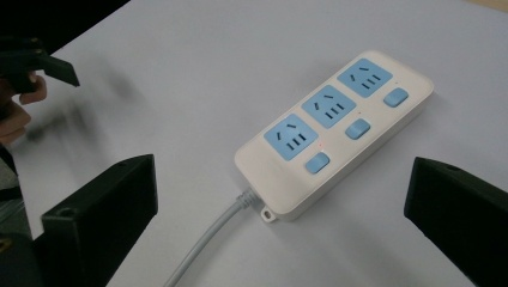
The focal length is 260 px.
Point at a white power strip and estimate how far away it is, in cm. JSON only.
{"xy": [297, 158], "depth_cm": 20.6}
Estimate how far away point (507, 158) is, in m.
0.192
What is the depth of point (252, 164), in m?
0.214
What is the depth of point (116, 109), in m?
0.337
